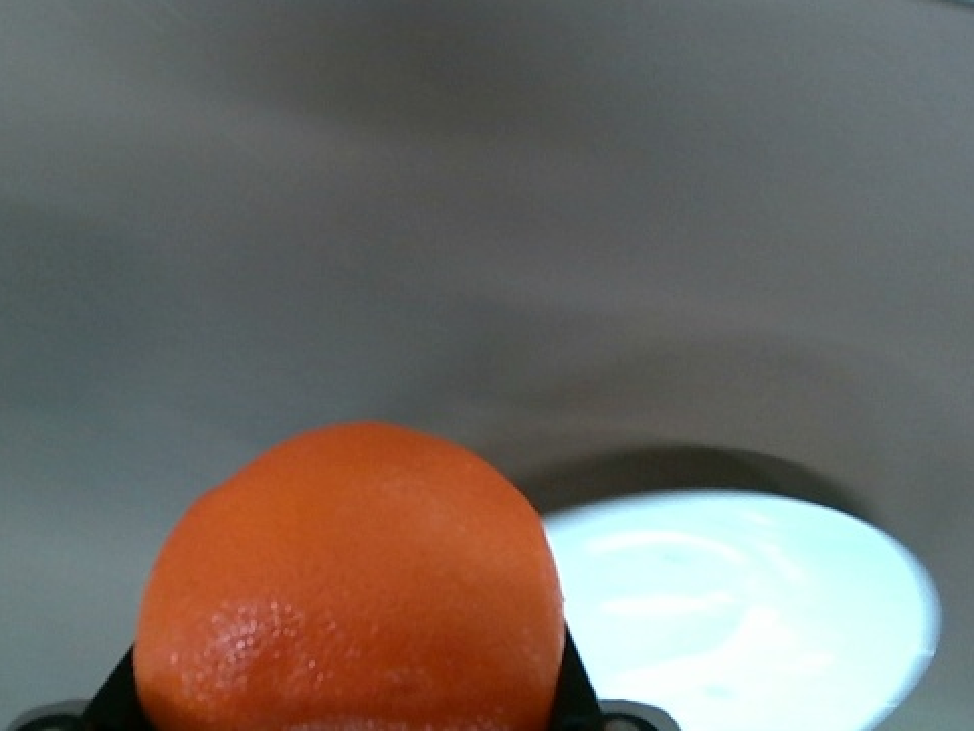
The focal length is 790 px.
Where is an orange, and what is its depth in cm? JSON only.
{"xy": [348, 637], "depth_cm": 11.8}
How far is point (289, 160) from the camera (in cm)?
21.8
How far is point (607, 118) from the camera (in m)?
0.216
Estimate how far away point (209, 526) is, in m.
0.133
